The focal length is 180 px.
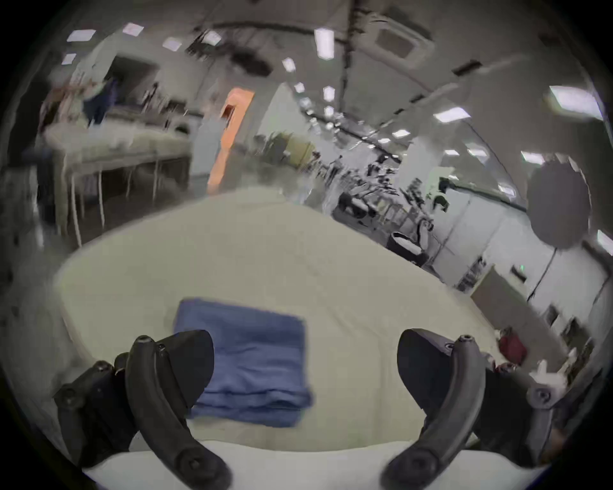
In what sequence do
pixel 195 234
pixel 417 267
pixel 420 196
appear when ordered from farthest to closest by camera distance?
pixel 420 196, pixel 417 267, pixel 195 234

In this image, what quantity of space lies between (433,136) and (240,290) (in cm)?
702.9

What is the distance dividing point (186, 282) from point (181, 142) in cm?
147.0

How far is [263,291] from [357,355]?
0.821 feet

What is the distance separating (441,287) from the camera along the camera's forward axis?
1022mm

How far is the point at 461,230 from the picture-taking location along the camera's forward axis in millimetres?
2665

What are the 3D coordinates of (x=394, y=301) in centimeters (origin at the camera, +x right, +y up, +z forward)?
(31.6, -20.4, 58.9)

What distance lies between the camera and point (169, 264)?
321 millimetres

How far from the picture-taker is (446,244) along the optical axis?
2.970 metres

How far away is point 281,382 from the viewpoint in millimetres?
230

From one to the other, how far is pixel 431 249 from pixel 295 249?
12.858 ft

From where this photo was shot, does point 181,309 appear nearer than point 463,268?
Yes

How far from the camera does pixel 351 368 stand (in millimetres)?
296

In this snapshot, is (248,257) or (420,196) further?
(420,196)

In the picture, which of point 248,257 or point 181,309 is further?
point 248,257

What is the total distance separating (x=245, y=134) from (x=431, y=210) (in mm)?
6500

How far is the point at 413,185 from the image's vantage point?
16.836 ft

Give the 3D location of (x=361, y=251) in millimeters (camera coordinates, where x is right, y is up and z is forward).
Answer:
(278, -28, 895)

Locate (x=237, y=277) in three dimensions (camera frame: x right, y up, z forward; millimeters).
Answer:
(-159, -73, 391)

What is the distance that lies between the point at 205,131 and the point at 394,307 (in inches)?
100.14

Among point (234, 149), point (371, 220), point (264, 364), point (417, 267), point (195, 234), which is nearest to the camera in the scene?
point (264, 364)

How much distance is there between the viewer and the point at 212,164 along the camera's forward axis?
2267 mm

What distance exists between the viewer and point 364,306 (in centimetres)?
49.8
